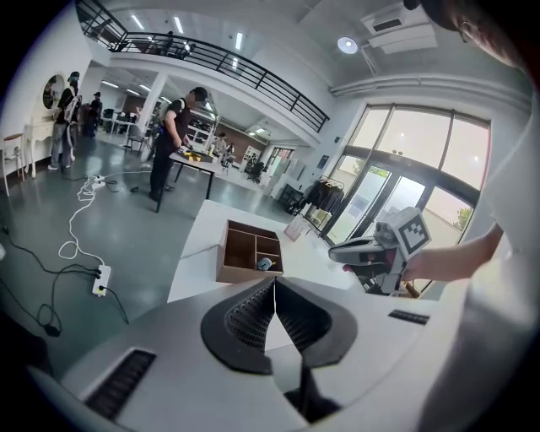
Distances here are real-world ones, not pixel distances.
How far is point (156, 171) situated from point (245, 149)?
4.431 meters

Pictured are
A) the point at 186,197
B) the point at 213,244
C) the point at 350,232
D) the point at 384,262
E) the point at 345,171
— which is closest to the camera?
the point at 384,262

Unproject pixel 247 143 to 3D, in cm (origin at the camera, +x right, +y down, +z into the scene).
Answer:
(-101.9, -308.2, 499.8)

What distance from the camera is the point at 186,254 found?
0.344m

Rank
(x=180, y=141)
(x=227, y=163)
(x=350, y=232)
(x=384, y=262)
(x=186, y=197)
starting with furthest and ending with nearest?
1. (x=227, y=163)
2. (x=350, y=232)
3. (x=186, y=197)
4. (x=180, y=141)
5. (x=384, y=262)

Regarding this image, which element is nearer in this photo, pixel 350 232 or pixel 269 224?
pixel 269 224

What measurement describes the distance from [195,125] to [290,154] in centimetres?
370.0

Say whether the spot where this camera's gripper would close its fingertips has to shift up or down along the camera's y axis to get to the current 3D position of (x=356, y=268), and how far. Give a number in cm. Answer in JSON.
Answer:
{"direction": "down", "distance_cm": 6.4}

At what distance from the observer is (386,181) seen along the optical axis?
7.278 feet

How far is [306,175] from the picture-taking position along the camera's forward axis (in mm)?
4247

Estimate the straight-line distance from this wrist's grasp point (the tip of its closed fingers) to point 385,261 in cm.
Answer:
21.5

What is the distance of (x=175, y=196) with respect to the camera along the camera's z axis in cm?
185.9

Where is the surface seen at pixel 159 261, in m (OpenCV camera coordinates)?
(-1.008, 0.428, 0.897)

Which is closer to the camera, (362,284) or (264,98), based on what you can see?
(362,284)

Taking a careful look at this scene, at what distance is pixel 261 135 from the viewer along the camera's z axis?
16.219 feet

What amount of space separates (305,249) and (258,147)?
17.944ft

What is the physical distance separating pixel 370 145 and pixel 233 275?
4.258m

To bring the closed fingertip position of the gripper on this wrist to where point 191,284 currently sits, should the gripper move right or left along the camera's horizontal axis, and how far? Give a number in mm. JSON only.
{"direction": "left", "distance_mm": 214}

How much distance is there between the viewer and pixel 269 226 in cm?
79.7

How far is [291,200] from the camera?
4311 mm

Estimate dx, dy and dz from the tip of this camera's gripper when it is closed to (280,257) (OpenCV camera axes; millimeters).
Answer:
(23, 91, 305)

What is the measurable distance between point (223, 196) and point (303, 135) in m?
3.260

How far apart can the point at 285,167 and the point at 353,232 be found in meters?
3.426

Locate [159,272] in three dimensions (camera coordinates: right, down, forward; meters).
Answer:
(-0.955, 0.489, 0.822)

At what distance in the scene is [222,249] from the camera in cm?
34.9

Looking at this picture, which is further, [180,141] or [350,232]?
[350,232]

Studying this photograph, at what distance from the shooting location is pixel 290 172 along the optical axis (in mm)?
4610
